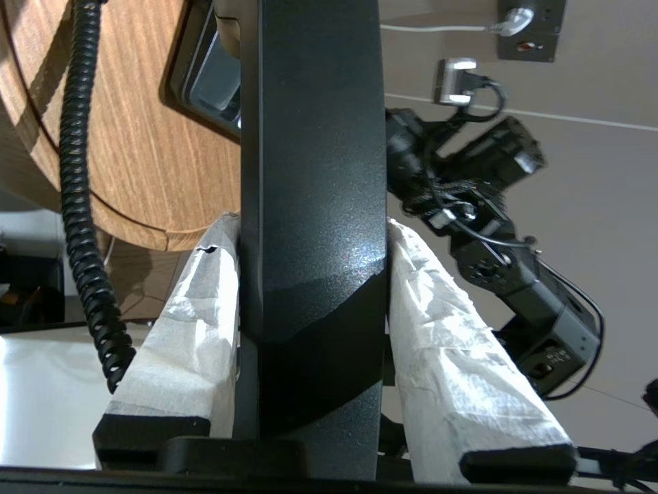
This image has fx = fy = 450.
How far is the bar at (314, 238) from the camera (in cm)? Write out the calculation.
Real size ≈ 3.3 cm
Edge pixels: (241, 238), (385, 239)
Size in the image = √((385 - 241)² + (239 - 238)²) = 144 px
Distance = focal length · real size / size in the image = 450 · 3.3 / 144 = 10.3 cm
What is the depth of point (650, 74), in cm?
69.4
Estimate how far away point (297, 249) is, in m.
0.098
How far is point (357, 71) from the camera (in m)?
0.101
